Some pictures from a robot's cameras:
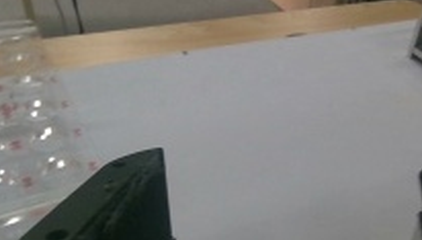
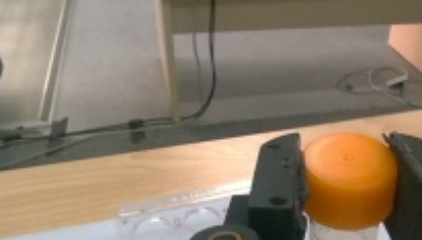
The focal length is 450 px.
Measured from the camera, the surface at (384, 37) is two thousand three hundred four millimetres away.
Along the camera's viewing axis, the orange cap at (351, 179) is eighty-four millimetres out.
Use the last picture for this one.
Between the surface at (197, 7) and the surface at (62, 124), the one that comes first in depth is the surface at (197, 7).
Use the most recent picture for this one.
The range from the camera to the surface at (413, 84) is one thousand eight hundred seventy millimetres.
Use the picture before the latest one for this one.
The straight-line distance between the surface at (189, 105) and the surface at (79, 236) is two hundred ninety millimetres.
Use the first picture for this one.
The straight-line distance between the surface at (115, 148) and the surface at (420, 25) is three hundred twelve millimetres.
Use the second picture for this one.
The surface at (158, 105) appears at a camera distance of one thousand seven hundred sixty millimetres.
